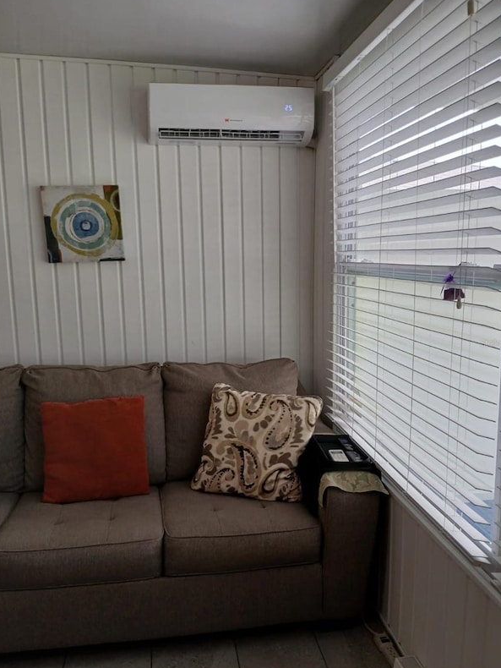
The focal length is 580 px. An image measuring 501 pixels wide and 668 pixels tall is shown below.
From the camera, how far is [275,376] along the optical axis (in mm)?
2760

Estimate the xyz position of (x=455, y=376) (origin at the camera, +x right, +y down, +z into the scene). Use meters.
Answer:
(0.61, 0.13, 1.73)

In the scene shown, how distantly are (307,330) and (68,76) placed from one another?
171 centimetres

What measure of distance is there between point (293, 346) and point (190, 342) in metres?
0.56

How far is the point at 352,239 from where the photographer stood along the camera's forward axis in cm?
258

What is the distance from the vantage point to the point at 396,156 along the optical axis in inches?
82.1

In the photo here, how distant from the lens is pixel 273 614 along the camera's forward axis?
2.16 metres

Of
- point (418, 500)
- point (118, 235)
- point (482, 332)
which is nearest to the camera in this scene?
point (482, 332)

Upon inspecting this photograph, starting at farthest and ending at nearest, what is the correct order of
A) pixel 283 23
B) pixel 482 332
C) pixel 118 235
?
pixel 118 235, pixel 283 23, pixel 482 332

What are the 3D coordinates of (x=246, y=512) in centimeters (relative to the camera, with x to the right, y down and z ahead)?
(-2, 69, 224)

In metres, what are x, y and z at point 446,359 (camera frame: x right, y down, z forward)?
(0.60, 0.08, 1.78)

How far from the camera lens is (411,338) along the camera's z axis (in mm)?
2006

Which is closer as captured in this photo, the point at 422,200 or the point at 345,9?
the point at 422,200

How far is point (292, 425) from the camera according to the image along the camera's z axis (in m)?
2.45

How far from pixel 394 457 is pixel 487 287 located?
32.2 inches

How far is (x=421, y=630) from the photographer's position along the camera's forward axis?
193cm

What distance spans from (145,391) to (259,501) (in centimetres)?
72

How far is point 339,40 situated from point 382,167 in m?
0.73

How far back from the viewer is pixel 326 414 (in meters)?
2.95

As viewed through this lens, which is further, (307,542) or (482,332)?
(307,542)

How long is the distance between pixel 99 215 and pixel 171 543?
1597 mm

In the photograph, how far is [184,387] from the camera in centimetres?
266
